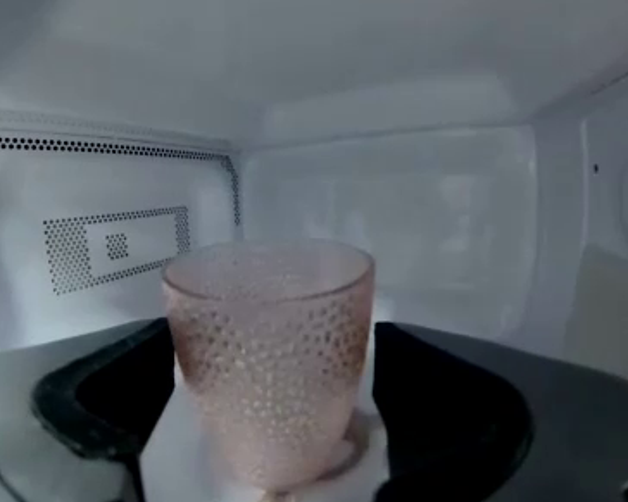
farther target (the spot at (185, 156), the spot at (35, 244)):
spot at (185, 156)
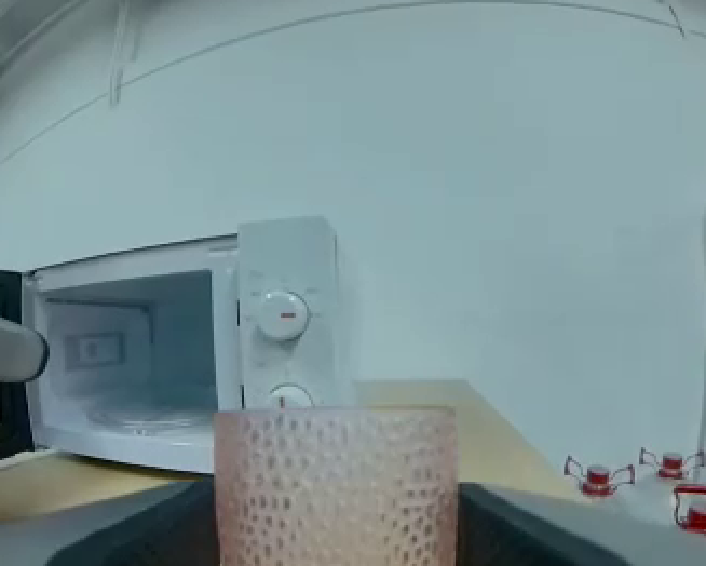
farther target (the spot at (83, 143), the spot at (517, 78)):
spot at (83, 143)
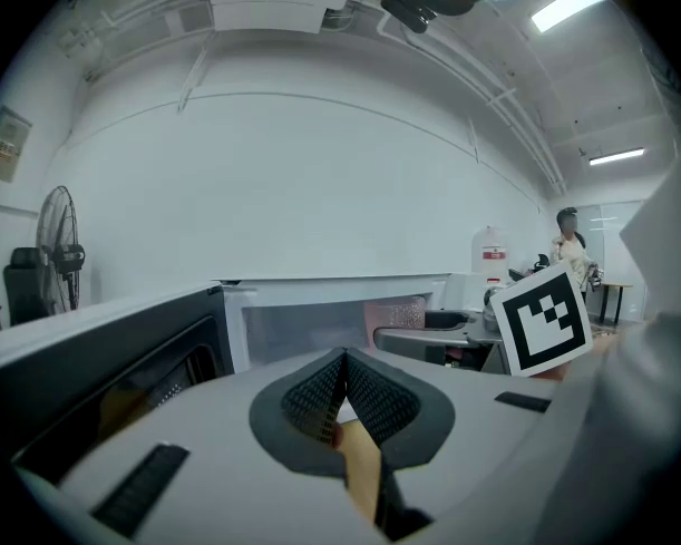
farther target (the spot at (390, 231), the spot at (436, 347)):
spot at (390, 231)
